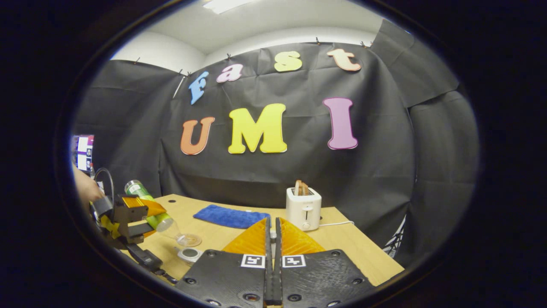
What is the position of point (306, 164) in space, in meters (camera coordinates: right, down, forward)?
(0.171, -0.018, 0.680)

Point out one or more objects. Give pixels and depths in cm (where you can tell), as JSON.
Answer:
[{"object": "cloth", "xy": [231, 216], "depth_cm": 63.1}, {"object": "bottle", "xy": [160, 220]}, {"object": "teapot", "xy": [190, 255]}]

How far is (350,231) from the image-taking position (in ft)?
1.43

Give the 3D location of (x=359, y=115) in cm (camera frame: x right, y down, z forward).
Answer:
(44.4, -29.5, 57.0)

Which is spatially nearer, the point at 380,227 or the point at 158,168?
the point at 380,227

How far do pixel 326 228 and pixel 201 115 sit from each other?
3.558ft

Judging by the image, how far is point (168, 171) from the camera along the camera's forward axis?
0.98 m

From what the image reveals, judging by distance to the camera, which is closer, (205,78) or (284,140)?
(284,140)

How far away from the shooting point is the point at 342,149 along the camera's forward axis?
0.62 metres

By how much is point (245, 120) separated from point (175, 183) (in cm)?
82.8

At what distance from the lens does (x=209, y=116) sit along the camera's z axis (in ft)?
2.79

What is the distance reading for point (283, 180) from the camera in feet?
2.36

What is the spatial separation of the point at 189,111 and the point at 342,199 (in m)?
1.27

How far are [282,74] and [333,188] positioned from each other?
0.82 m

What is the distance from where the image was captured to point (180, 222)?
50.1 centimetres

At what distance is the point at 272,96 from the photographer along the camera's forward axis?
72.6 centimetres

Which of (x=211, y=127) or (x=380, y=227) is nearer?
(x=380, y=227)

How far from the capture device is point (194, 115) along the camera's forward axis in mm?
892
